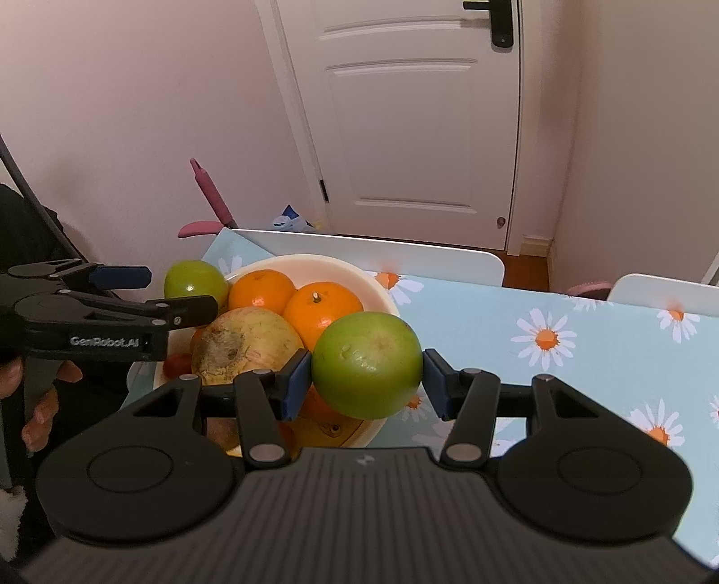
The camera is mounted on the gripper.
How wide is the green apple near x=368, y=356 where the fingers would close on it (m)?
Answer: 0.04m.
